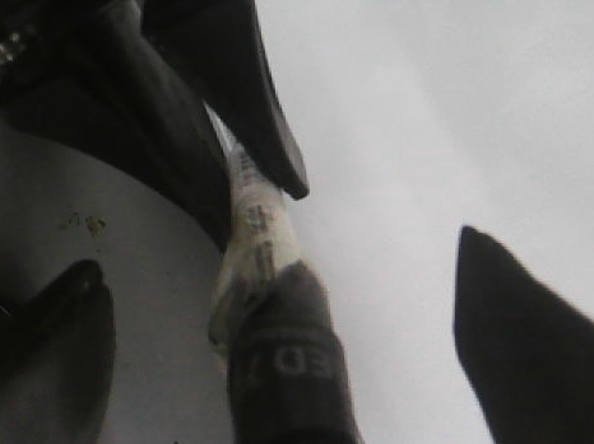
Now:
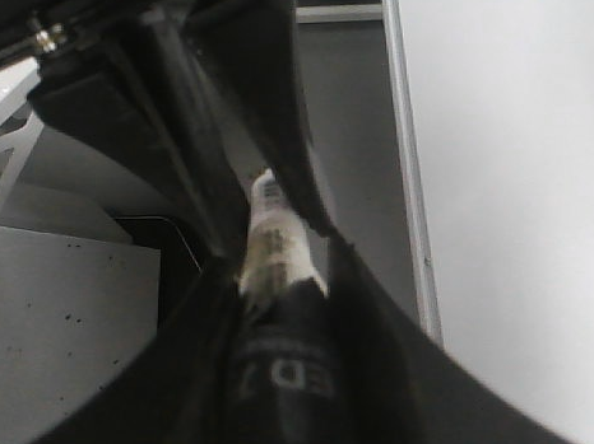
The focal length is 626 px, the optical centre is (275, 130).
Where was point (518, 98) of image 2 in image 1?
[297, 42]
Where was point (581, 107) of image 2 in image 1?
[347, 33]
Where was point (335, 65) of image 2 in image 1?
hidden
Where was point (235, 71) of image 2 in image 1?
moved
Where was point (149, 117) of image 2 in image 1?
moved
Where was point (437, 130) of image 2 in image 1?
hidden
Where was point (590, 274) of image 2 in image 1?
[389, 160]
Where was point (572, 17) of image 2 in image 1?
out of view
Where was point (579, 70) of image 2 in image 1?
[337, 4]
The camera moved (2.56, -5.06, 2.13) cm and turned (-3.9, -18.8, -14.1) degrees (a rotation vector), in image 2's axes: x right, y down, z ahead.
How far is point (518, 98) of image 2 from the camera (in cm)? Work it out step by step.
Same point in image 1: (297, 42)
Lens distortion: small
With the camera's turn undone = (297, 42) rotated by (3.9, 18.8, 14.1) degrees = (542, 25)
Disparity in y = 25 - 98 = -73 px
Pixels from centre = 25 - 130 = -105 px
Depth = (focal length · move down - pixels from centre · move ahead) / disparity = (626 · (-5.06) - (-105) · 2.13) / (-73) = (-3167.56 - (-223.65)) / (-73) = -2943.91 / (-73) = 40.3 cm
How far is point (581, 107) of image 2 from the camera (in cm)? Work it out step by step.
Same point in image 1: (347, 33)
Lens distortion: small
With the camera's turn undone = (347, 33) rotated by (3.9, 18.8, 14.1) degrees = (603, 27)
Disparity in y = 27 - 107 = -80 px
Pixels from centre = 27 - 130 = -103 px
Depth = (focal length · move down - pixels from centre · move ahead) / disparity = (626 · (-5.06) - (-103) · 2.13) / (-80) = (-3167.56 - (-219.39)) / (-80) = -2948.17 / (-80) = 36.9 cm
